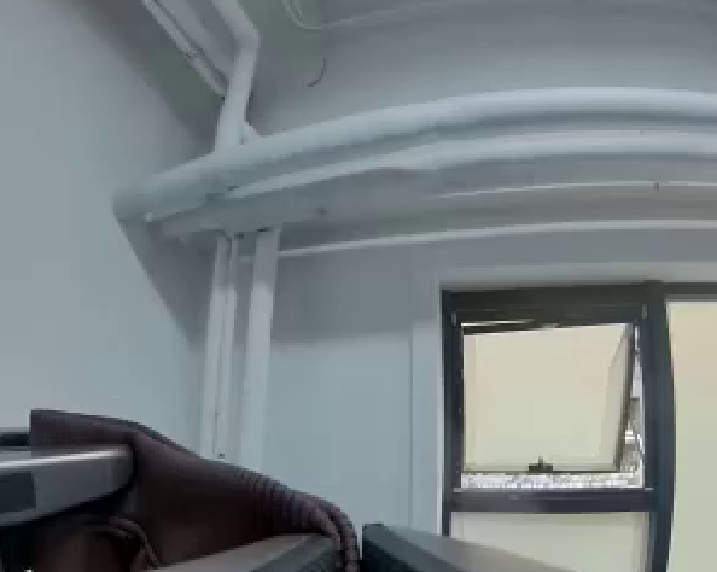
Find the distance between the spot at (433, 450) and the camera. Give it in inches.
46.7

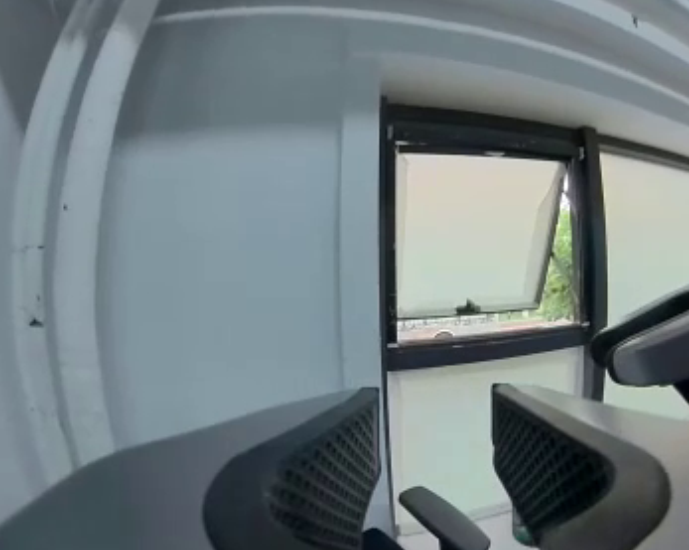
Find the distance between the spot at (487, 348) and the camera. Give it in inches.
39.2

